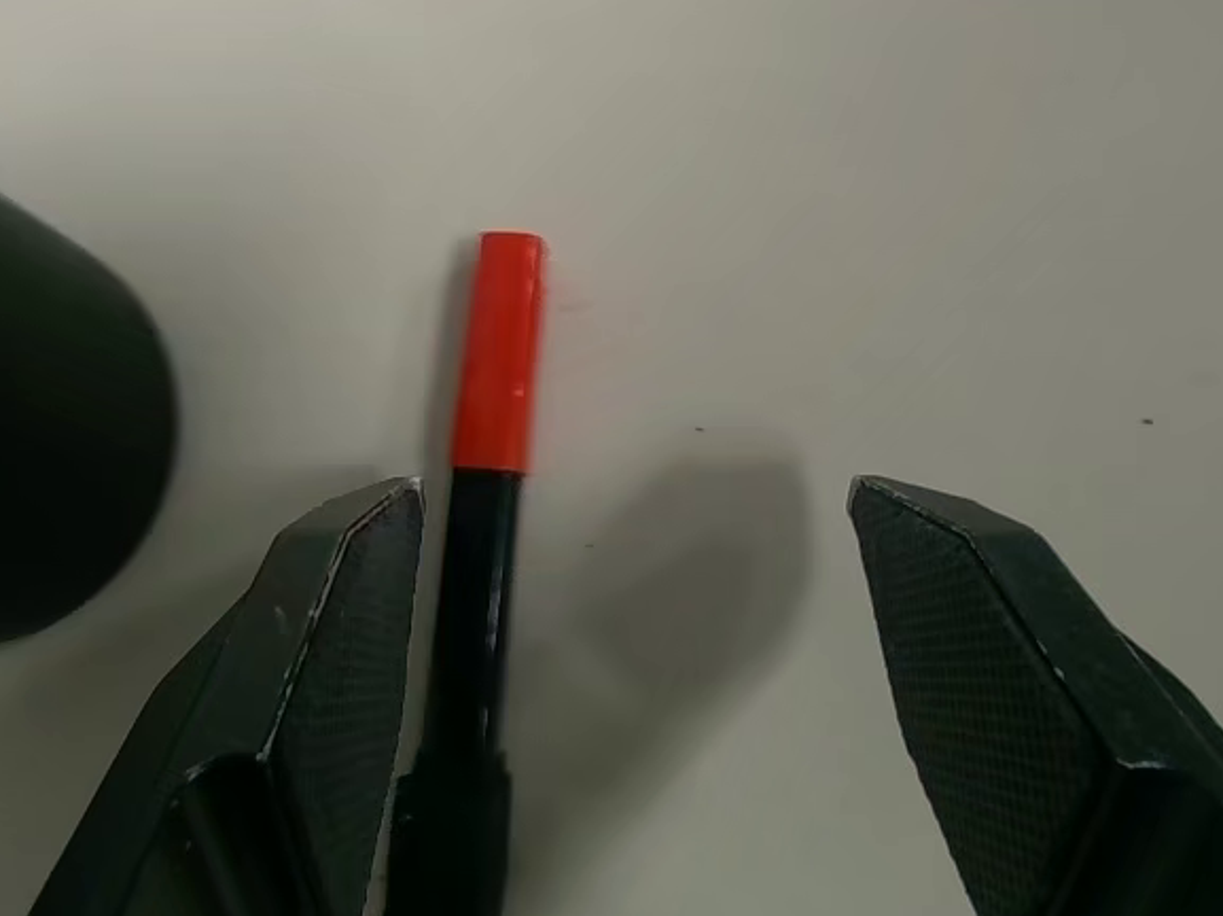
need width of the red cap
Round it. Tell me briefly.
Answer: Somewhere near 1 cm.
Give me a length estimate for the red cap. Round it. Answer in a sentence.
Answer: I'd guess 3 cm.
